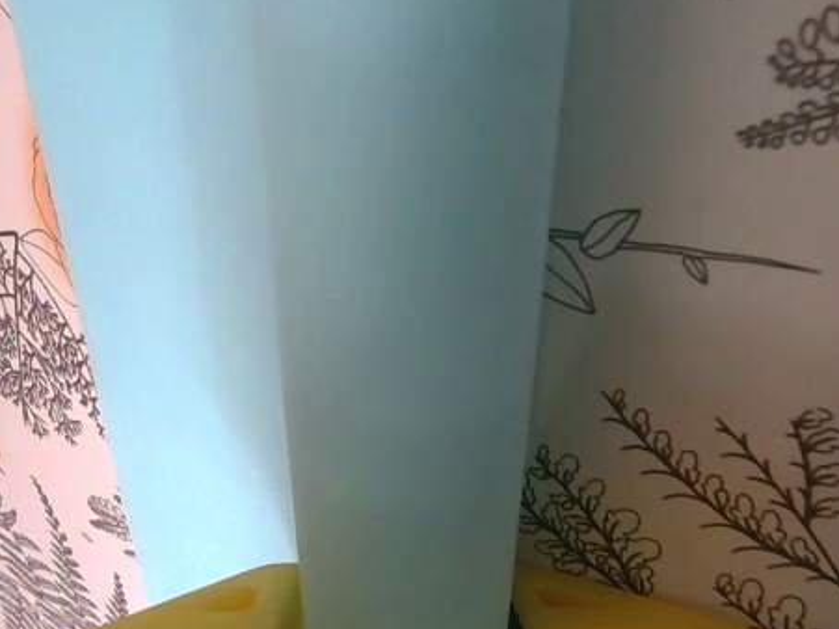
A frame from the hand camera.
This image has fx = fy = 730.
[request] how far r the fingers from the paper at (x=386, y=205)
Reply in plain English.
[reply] The gap from the gripper tips to the paper at (x=386, y=205) is around 5.6 centimetres.
